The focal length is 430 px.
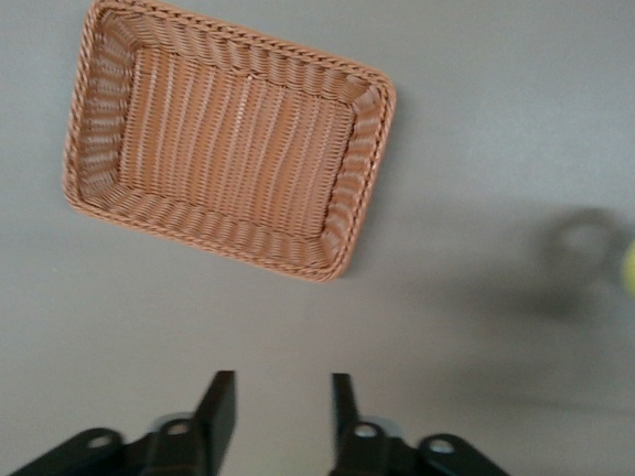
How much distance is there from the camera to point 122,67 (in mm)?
503

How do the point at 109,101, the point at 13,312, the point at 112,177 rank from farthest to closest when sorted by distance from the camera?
the point at 13,312, the point at 112,177, the point at 109,101

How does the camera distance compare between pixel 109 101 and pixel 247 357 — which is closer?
pixel 109 101

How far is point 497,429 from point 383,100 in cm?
47.8

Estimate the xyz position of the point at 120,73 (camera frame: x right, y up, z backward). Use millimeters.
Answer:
(-233, 195, -503)

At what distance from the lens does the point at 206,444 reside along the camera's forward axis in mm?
122

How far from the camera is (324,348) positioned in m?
0.583

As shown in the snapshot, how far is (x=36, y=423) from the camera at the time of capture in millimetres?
610

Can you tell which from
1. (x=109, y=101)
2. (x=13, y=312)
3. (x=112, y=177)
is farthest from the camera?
(x=13, y=312)

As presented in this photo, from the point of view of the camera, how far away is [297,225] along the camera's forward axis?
1.800ft

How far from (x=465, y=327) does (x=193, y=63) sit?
484 mm

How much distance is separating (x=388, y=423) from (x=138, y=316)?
0.382 meters

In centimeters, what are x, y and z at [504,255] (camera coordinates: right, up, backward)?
(24.1, -2.2, -55.5)

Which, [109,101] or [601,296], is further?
[601,296]

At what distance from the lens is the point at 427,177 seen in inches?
21.21

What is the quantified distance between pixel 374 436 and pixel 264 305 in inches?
18.45

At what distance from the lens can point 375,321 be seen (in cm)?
57.4

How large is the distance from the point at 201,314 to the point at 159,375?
11.3cm

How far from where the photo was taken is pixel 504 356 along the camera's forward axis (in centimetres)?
58.1

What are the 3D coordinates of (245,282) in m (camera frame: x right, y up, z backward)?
(-0.096, -0.060, -0.567)

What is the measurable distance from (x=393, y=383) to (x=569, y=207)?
1.068 feet

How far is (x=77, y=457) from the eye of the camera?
0.100m

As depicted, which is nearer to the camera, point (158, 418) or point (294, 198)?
point (294, 198)
